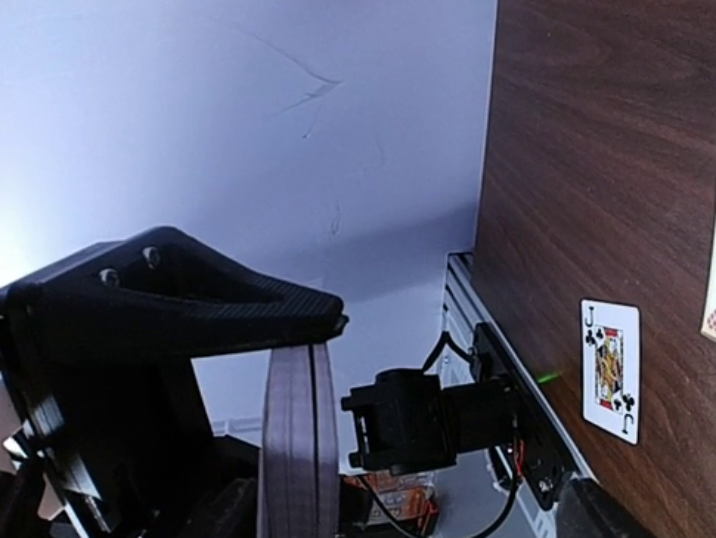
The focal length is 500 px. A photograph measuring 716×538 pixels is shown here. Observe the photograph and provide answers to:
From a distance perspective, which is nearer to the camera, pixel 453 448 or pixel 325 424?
pixel 325 424

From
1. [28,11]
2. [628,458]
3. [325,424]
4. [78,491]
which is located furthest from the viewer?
[28,11]

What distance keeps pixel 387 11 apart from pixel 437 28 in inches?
2.09

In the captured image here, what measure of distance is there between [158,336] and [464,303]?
48.6 centimetres

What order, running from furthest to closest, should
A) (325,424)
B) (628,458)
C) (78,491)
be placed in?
1. (628,458)
2. (78,491)
3. (325,424)

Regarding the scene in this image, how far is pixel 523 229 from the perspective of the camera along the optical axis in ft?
1.33

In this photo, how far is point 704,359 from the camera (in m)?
0.21

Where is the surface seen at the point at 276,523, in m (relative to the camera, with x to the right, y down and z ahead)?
(-0.017, 0.049, 0.089)

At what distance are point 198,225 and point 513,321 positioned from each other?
1.151 ft

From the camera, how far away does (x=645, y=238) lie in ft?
0.81

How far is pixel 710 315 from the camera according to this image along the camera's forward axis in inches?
7.09

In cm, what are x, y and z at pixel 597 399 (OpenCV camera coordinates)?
(16.2, 9.2, 31.0)

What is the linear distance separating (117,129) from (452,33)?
1.179ft

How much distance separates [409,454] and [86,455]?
28.8 centimetres

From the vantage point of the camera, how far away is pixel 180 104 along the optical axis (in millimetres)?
471

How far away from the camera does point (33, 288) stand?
4.50 inches

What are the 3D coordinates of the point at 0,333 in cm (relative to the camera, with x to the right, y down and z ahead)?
(-10.4, 2.0, 11.9)

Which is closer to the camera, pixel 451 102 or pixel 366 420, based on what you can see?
pixel 366 420

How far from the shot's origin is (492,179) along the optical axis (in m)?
0.46

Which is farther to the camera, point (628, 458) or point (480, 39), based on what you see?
point (480, 39)

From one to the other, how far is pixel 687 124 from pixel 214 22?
41.4 cm

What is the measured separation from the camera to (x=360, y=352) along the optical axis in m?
0.67

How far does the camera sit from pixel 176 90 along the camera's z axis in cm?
46.3
